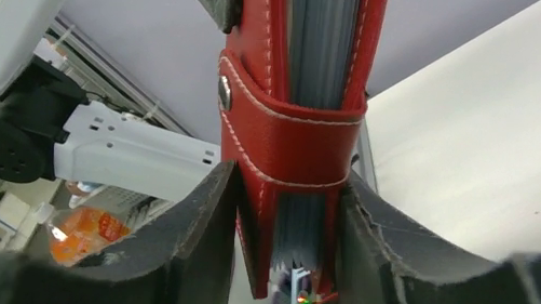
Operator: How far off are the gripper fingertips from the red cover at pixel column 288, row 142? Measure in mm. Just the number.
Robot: 39
